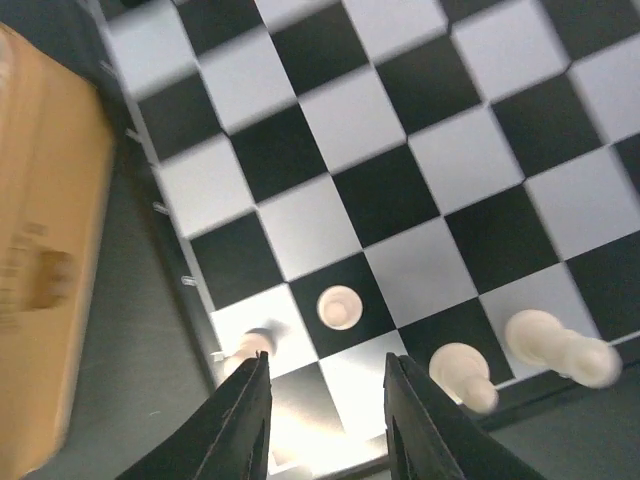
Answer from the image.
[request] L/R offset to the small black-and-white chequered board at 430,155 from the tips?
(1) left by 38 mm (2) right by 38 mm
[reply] 2
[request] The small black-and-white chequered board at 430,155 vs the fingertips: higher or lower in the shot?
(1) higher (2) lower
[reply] 1
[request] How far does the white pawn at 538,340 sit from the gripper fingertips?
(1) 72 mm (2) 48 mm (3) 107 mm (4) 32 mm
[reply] 1
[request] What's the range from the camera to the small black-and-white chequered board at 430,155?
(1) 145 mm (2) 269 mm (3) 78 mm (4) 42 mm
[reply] 1
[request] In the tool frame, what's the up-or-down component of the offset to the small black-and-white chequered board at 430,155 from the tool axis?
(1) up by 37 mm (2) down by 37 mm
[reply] 1
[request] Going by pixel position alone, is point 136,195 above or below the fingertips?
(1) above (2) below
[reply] 1
